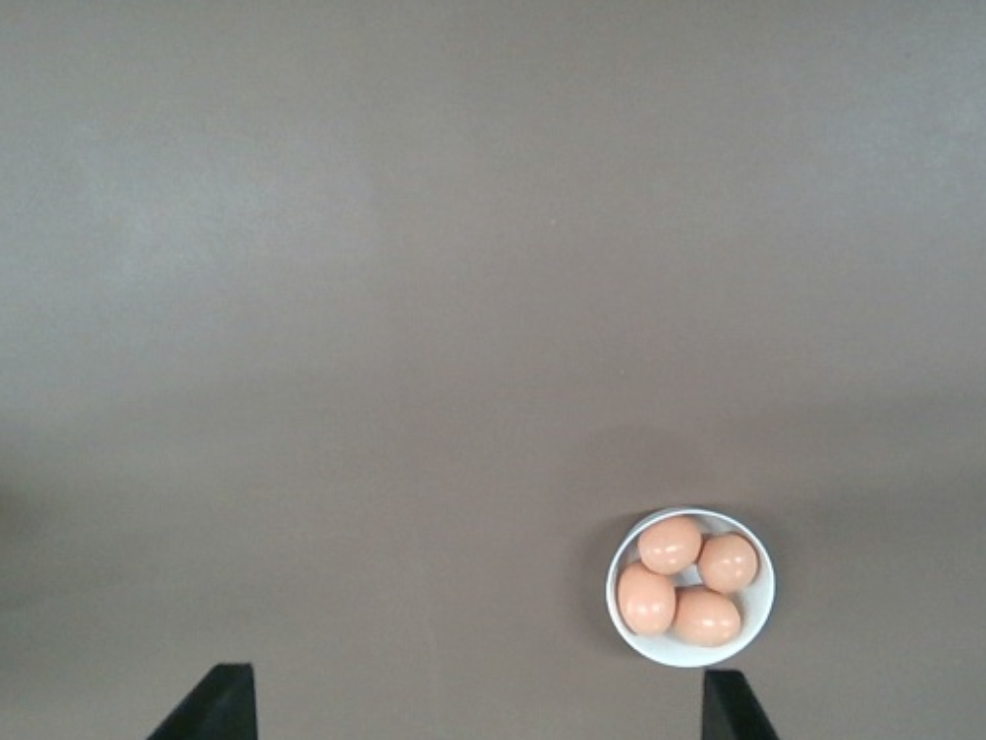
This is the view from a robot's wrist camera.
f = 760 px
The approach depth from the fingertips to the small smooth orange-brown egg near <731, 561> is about 35 cm.
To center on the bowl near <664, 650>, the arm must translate right.
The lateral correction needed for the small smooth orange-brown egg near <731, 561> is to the right.
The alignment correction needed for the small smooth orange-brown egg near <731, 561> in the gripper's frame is 15 cm right and 9 cm down.
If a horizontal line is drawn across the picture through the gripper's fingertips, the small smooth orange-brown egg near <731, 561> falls above it.
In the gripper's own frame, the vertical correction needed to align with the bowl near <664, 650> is 16 cm down.
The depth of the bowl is 54 cm.
